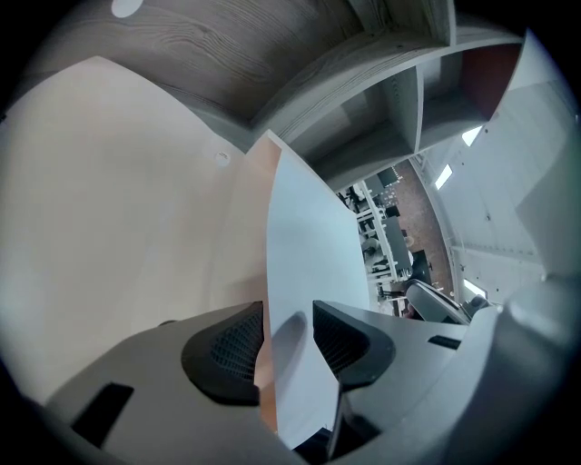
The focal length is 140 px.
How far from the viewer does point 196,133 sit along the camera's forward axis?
0.424ft

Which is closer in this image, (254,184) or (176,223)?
(176,223)

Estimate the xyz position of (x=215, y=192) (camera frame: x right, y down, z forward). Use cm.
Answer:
(-7.8, -4.5, 13.5)

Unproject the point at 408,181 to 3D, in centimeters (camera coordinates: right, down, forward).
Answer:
(384.4, -169.4, 338.0)

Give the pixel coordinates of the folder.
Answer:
(119, 200)

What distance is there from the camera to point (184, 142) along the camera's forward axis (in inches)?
4.55

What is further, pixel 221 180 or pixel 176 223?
pixel 221 180

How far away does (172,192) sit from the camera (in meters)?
0.100

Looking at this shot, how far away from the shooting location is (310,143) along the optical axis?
0.342 metres

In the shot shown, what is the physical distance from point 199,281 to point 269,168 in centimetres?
17.5

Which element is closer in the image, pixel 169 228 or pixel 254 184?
pixel 169 228

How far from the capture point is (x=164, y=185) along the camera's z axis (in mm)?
95

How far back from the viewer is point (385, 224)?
1.834 metres

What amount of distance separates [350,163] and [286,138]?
263 mm

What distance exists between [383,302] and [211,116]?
4670 millimetres

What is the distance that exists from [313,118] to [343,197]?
10.565ft

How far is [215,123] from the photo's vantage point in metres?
0.161

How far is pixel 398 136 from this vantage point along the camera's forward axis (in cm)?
25.5
